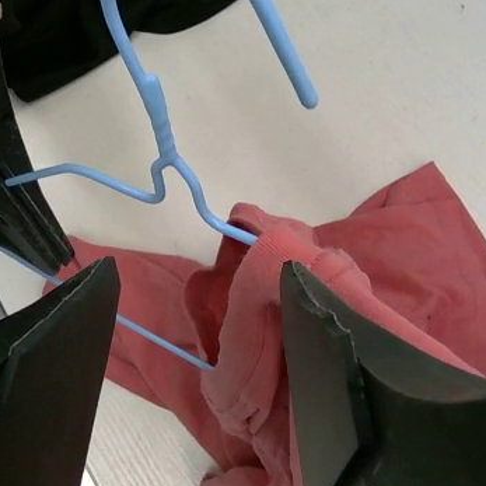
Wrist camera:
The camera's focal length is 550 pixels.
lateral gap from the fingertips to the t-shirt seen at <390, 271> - 144 mm to the right.
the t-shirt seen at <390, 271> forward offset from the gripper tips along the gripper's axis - 166 mm.
